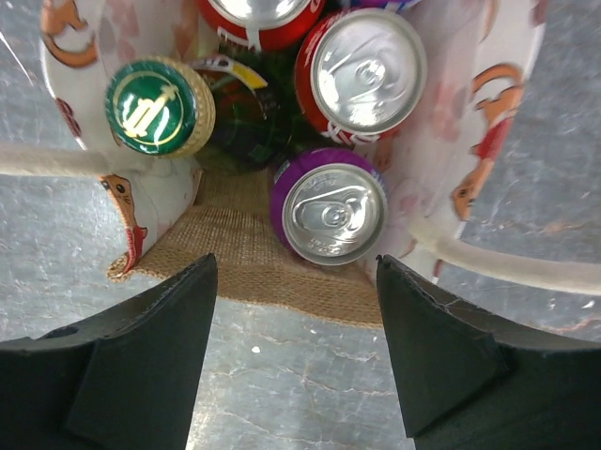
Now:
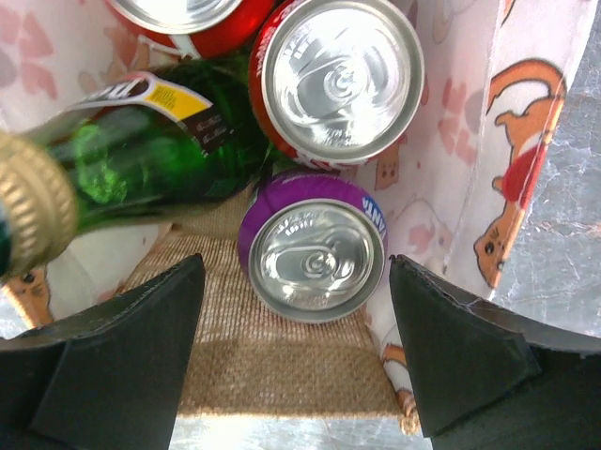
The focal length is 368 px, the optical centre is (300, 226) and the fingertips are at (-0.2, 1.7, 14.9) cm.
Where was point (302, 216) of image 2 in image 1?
[327, 177]
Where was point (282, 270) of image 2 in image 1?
[307, 219]
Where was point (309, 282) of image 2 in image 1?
[327, 231]
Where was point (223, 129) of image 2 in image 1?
[275, 104]
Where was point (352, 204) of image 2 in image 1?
[366, 171]
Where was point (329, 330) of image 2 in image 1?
[339, 272]
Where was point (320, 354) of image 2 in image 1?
[337, 286]
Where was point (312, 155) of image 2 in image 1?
[340, 126]
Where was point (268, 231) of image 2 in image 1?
[300, 186]
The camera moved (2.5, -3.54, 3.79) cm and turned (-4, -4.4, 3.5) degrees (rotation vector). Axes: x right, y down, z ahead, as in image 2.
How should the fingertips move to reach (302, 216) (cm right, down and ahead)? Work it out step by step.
In image 1: (327, 177)
Lens distortion: small
Corrected for the turn = (327, 177) rotated by (4, 4.4, -3.5) degrees = (352, 148)
Disparity in y = 148 − 216 = -68 px
Pixels from centre = 148 − 226 = -78 px
Depth = (focal length × move down − pixels from centre × move ahead) ÷ disparity = (368 × (-3.54) − (-78) × 3.79) ÷ (-68) = (-1302.72 − (-295.62)) ÷ (-68) = -1007.1 ÷ (-68) = 14.8 cm
Right of the camera = (x − centre x) × depth ÷ focal length = (302 − 300) × 14.8 ÷ 368 = 0.1 cm
Down from the camera = (y − centre y) × depth ÷ focal length = (216 − 226) × 14.8 ÷ 368 = -0.4 cm
Offset = (right, down, depth) − fingertips = (0.1, -0.4, 14.8) − (-0.2, 1.7, 14.9) = (0.3, -2.1, -0.1) cm
Between the fingers? maybe
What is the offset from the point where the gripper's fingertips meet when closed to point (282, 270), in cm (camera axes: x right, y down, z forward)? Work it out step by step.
In image 1: (307, 219)
Lens distortion: small
Corrected for the turn = (307, 219) rotated by (4, 4.4, -3.5) degrees = (334, 192)
Disparity in y = 192 − 270 = -78 px
Pixels from centre = 192 − 226 = -34 px
Depth = (focal length × move down − pixels from centre × move ahead) ÷ disparity = (368 × (-3.54) − (-34) × 3.79) ÷ (-78) = (-1302.72 − (-128.86)) ÷ (-78) = -1173.86 ÷ (-78) = 15.0 cm
Right of the camera = (x − centre x) × depth ÷ focal length = (282 − 300) × 15.0 ÷ 368 = -0.7 cm
Down from the camera = (y − centre y) × depth ÷ focal length = (270 − 226) × 15.0 ÷ 368 = 1.8 cm
Offset = (right, down, depth) − fingertips = (-0.7, 1.8, 15.0) − (-0.2, 1.7, 14.9) = (-0.5, 0.1, 0.1) cm
Between the fingers? yes
